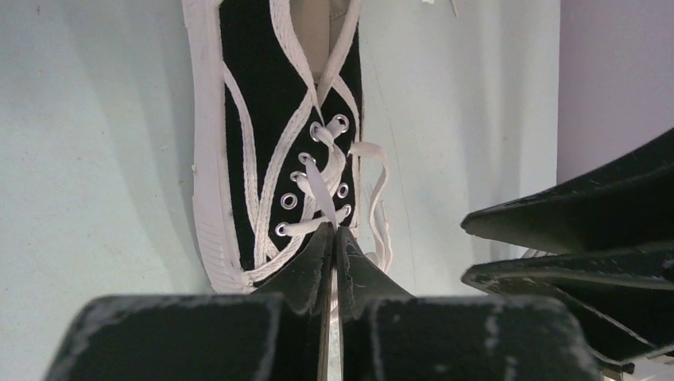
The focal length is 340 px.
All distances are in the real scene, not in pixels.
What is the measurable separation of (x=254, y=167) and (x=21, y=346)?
12.7 centimetres

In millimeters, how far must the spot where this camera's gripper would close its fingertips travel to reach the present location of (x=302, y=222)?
35

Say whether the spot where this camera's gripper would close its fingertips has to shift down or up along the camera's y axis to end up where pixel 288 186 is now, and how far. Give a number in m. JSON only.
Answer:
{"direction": "up", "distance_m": 0.020}

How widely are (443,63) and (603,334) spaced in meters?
0.261

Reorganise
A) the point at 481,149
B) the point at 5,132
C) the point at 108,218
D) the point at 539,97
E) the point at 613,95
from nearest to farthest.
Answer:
the point at 5,132, the point at 108,218, the point at 481,149, the point at 539,97, the point at 613,95

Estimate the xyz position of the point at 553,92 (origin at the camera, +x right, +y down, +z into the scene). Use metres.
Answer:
(0.352, -0.163, 0.557)

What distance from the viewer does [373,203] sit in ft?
0.945

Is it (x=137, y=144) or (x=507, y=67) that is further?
(x=507, y=67)

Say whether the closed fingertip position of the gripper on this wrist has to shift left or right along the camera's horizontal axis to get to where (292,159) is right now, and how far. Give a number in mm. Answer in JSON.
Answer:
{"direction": "left", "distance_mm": 19}

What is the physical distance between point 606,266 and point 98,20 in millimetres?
241

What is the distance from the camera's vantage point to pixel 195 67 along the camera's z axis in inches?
6.60

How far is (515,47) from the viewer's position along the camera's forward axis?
1.434 ft

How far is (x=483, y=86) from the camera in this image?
393 mm

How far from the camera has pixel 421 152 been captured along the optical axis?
0.329m

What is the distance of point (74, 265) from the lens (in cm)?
15.6

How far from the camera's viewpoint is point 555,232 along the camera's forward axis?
0.181 m

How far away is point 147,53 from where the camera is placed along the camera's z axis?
165 mm

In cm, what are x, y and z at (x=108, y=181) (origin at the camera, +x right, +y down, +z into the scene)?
(-11.0, -0.5, 16.1)

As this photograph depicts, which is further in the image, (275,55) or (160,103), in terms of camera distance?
(160,103)

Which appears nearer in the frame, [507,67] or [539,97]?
[507,67]

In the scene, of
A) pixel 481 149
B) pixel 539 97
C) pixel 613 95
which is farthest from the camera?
pixel 613 95

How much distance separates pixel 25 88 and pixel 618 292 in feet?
0.865

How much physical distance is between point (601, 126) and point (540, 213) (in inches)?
22.46

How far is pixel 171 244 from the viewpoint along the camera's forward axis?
184 millimetres

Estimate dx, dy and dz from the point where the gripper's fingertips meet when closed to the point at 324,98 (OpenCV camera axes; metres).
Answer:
(-0.004, -0.061, 0.010)

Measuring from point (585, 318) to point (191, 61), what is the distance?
228 mm

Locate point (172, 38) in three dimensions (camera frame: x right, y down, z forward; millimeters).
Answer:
(-84, -78, 172)
